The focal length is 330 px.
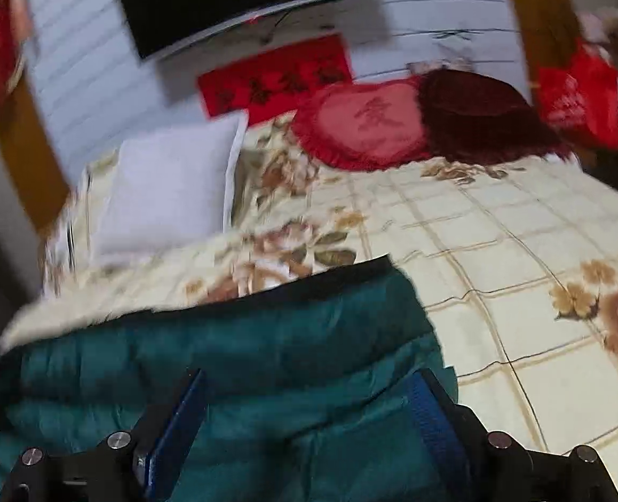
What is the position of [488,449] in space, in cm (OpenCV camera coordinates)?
(4.4, 4.7, 6.0)

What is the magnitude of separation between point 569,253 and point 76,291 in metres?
0.979

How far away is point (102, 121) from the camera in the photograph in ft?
3.090

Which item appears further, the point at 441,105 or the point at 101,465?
the point at 441,105

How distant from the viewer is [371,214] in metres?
0.555

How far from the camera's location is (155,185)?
71.3 cm

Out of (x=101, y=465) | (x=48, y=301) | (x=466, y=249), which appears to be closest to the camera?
(x=101, y=465)

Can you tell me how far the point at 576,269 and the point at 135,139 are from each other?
101.6 cm

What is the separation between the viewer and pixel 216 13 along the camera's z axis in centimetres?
72.3

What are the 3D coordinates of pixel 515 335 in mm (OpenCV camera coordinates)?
(190, 72, 252)

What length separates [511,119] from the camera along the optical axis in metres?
0.809

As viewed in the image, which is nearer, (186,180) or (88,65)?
(186,180)

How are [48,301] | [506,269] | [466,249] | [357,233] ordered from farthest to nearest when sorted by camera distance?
[48,301]
[357,233]
[466,249]
[506,269]

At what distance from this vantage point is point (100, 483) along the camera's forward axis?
47mm

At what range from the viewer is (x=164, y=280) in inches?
21.91

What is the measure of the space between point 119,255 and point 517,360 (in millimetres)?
794

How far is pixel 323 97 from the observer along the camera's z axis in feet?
2.992

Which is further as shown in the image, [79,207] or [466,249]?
[79,207]

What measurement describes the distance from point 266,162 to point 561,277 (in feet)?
2.575

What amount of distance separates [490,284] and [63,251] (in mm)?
1056

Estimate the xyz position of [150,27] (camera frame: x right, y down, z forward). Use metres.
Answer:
(-0.456, -0.679, 0.724)

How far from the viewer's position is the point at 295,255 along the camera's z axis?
1.636 feet

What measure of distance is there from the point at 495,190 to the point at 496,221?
125 millimetres
